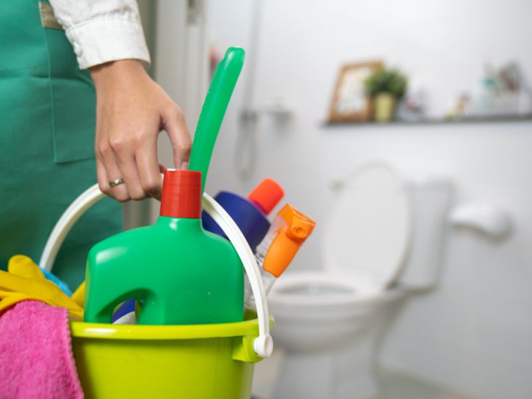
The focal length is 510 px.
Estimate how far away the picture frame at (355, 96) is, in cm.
193.5
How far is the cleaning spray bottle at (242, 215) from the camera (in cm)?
53.1
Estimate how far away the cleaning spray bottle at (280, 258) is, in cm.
46.3
